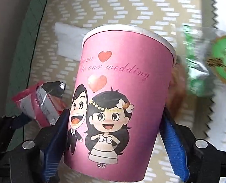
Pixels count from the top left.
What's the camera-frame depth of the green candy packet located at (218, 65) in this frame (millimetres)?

about 138 mm

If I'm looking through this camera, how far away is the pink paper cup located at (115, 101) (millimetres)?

about 88 mm

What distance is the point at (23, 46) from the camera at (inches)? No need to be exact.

about 12 in

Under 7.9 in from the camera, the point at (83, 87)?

yes

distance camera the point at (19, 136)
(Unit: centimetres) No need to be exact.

about 30 cm

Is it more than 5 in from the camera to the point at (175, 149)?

no

